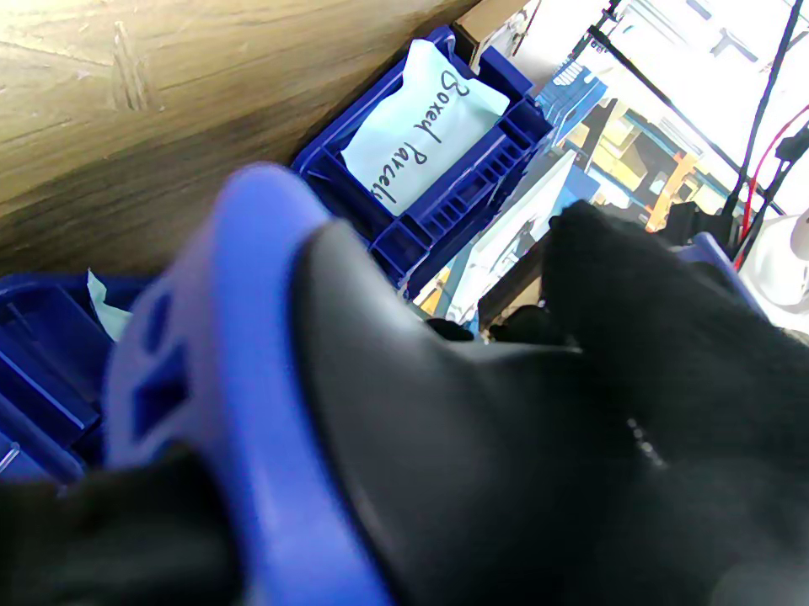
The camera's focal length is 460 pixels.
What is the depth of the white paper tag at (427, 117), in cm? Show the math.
Physical span: about 12.8 cm
Endpoints: (373, 194), (459, 74)
Span in pixels = sqrt((459 - 373)^2 + (194 - 74)^2) = 148 px
Depth = focal length * physical span / span in pixels = 460 * 12.8 / 148 = 39.8 cm
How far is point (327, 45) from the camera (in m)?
0.33
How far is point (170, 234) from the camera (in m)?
0.35
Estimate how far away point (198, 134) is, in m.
0.29
